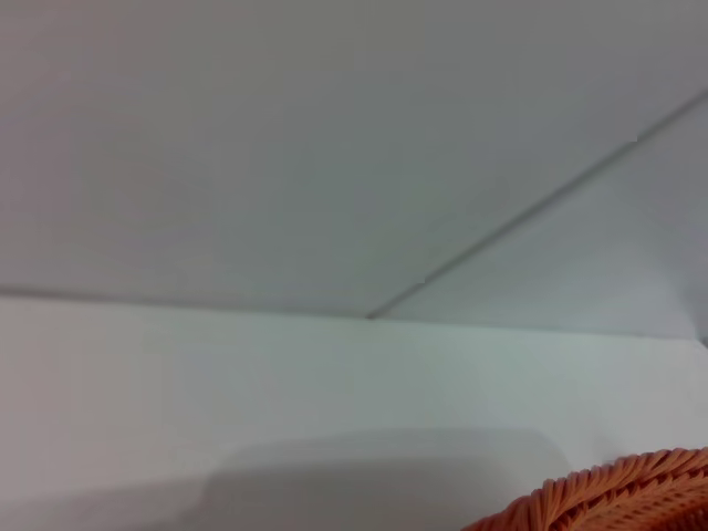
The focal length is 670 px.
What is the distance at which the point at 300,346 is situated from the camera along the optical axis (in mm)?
348

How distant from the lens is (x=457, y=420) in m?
0.39

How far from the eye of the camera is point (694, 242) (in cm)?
44.4

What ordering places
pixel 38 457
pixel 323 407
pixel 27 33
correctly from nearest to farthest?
pixel 27 33
pixel 38 457
pixel 323 407

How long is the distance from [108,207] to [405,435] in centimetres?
19.9

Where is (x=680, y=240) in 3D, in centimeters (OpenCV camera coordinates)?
(21.3, -1.8, 43.4)

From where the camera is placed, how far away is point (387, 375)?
0.38 m

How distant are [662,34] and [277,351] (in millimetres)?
216

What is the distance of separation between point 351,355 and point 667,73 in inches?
7.96

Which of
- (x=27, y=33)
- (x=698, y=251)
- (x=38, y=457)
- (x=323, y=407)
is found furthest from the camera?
(x=698, y=251)

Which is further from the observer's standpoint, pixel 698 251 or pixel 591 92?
pixel 698 251

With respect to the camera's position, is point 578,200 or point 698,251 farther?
point 698,251

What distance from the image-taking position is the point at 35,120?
203 millimetres

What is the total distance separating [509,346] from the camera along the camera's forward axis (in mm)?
476

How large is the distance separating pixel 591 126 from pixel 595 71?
0.117 feet

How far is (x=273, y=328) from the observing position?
34.4 cm

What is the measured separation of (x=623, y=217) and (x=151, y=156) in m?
0.27

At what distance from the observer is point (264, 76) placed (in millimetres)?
214

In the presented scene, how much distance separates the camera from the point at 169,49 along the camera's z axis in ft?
0.64

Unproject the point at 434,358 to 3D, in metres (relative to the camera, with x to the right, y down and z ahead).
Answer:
(0.054, 0.056, 0.412)

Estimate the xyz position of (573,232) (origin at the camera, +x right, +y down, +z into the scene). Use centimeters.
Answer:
(12.6, -2.0, 37.7)

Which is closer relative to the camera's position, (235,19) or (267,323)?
(235,19)
